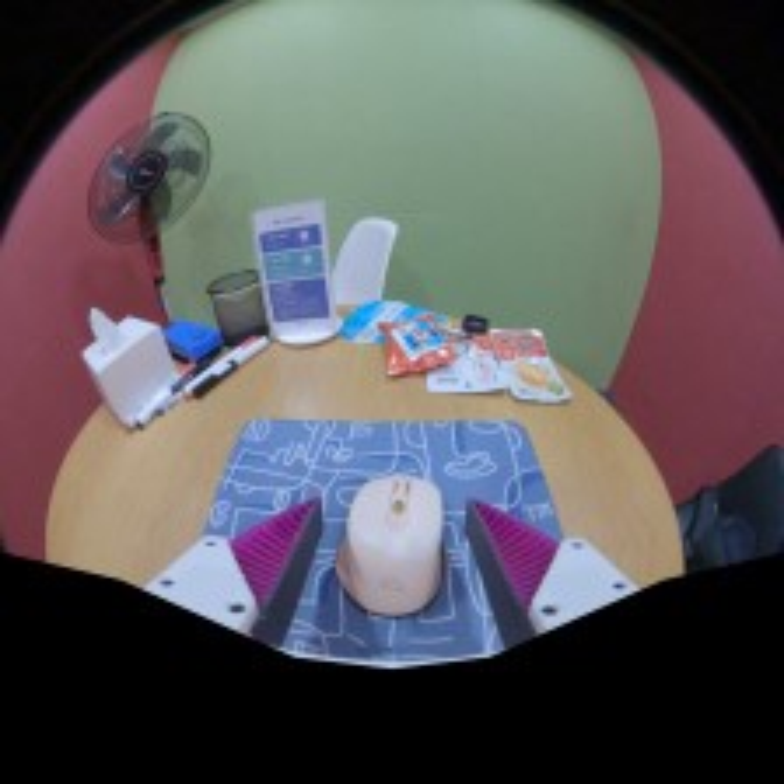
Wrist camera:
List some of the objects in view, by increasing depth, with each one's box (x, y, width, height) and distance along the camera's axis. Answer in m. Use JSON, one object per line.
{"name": "beige computer mouse", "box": [336, 476, 108, 140], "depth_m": 0.164}
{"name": "blue patterned mouse pad", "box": [203, 420, 361, 248], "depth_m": 0.261}
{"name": "white sign stand", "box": [252, 200, 91, 146], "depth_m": 0.353}
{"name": "blue whiteboard eraser", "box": [164, 318, 60, 42], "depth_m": 0.371}
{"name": "orange snack packet", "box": [378, 315, 77, 63], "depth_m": 0.381}
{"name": "marker pen", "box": [182, 336, 88, 63], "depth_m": 0.394}
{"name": "black mesh pen holder", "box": [206, 270, 64, 76], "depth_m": 0.400}
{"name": "blue plastic packet", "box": [340, 301, 108, 42], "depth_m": 0.469}
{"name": "white chair", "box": [332, 217, 67, 87], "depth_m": 0.828}

